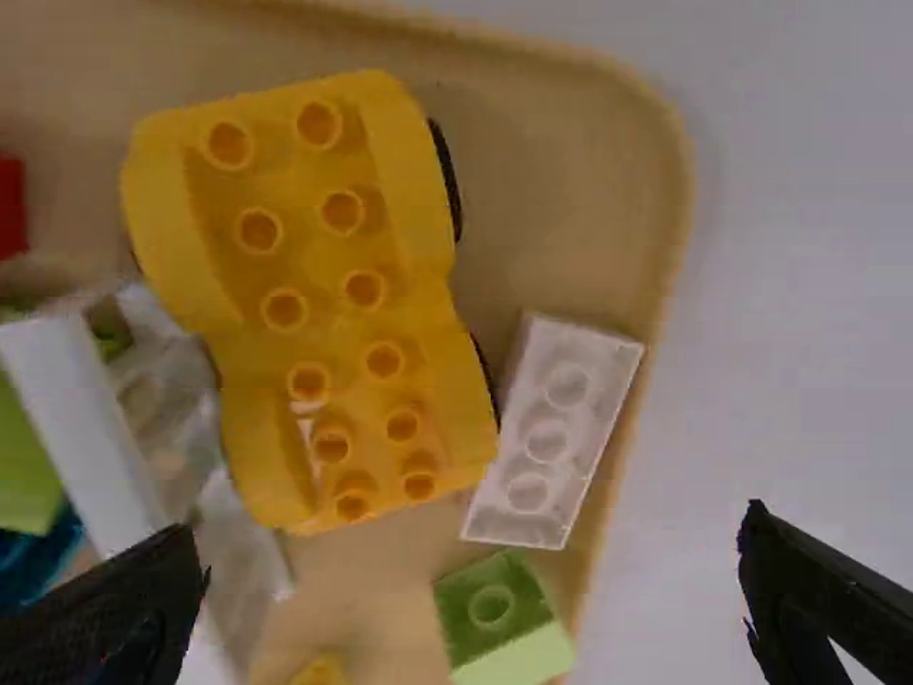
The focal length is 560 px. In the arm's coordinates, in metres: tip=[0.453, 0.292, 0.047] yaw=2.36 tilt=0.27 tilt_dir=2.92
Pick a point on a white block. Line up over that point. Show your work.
White block: pixel (528, 454)
Going straight down, the gripper lands at: (432, 446)
Offset right in the image ≈ 0.028 m
Offset up in the image ≈ -0.011 m
Image right, in the arm's axes = (cos(yaw), sin(yaw)) = (cos(2.36), sin(2.36)) = (-0.710, 0.704)
Image up, in the arm's axes = (-sin(yaw), cos(yaw)) = (-0.704, -0.710)
Move = offset right * image right + offset up * image up = 0.028 * (-0.710, 0.704) + (-0.011) * (-0.704, -0.710) = (-0.012, 0.028) m
Goal = tip + move = (0.453, 0.292) + (-0.012, 0.028) = (0.441, 0.320) m
Length of the move = sqrt((-0.012)^2 + 0.028^2) = 0.030 m
Lined up before moving (within 0.02 m)? 0.030 >= 0.02, so no
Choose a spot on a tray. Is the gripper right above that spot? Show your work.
Tray: pixel (571, 187)
Going straight down, the gripper lands at: (432, 446)
Offset right in the image ≈ 0.041 m
Offset up in the image ≈ 0.058 m
Image right, in the arm's axes = (cos(yaw), sin(yaw)) = (cos(2.36), sin(2.36)) = (-0.710, 0.704)
Image up, in the arm's axes = (-sin(yaw), cos(yaw)) = (-0.704, -0.710)
Move = offset right * image right + offset up * image up = 0.041 * (-0.710, 0.704) + 0.058 * (-0.704, -0.710) = (-0.070, -0.012) m
Goal = tip + move = (0.453, 0.292) + (-0.070, -0.012) = (0.383, 0.280) m
Length of the move = sqrt((-0.070)^2 + (-0.012)^2) = 0.071 m
Lined up (within 0.02 m)? 0.071 >= 0.02, so no
